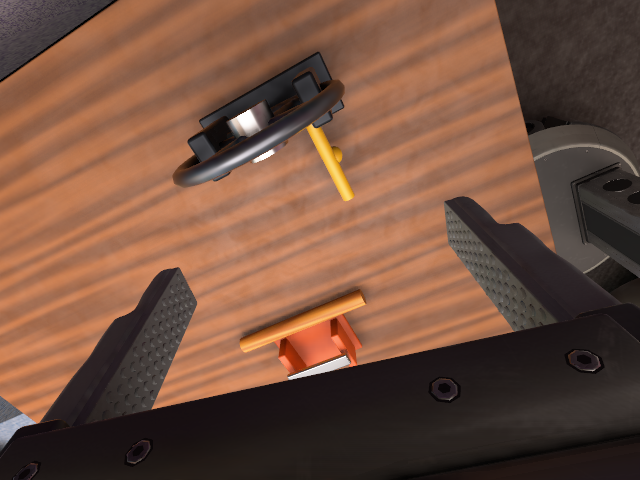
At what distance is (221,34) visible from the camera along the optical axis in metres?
0.42

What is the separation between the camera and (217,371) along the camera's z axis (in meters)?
0.66

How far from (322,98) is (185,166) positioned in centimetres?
15.6

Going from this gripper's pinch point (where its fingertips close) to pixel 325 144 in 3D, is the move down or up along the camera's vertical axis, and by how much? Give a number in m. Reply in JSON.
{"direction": "up", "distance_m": 0.118}

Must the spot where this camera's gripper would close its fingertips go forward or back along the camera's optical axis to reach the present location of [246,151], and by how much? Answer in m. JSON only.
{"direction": "forward", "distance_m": 0.119}

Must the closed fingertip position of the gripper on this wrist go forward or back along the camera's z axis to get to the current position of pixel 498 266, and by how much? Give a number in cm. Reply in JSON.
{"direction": "back", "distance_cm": 4.9}

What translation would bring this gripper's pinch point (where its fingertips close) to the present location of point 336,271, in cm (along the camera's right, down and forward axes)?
(2.8, 4.2, 41.2)

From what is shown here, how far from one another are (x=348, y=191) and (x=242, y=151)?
0.20 meters

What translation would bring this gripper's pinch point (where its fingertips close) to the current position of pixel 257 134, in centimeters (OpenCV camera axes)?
(-4.4, -8.5, 12.0)

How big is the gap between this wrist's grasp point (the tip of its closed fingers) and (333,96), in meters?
0.19

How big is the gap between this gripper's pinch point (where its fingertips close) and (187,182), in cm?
19.1

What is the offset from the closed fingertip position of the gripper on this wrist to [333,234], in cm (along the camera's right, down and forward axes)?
(2.3, -1.4, 38.3)

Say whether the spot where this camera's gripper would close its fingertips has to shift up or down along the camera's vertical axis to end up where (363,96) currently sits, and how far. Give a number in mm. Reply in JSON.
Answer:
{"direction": "up", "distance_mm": 182}

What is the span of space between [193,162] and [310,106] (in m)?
0.16

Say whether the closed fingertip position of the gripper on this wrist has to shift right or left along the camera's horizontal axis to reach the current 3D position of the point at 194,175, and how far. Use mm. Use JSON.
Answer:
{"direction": "left", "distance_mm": 97}

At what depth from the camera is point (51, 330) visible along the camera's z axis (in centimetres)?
61.9

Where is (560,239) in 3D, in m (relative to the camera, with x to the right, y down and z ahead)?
(0.760, -0.002, 1.155)

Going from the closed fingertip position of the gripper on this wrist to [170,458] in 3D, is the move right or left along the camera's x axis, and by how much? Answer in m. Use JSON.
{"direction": "left", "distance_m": 0.021}

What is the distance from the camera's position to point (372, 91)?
44.5cm

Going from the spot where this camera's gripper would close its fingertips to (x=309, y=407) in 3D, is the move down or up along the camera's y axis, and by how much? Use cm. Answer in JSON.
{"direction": "down", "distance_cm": 2.1}
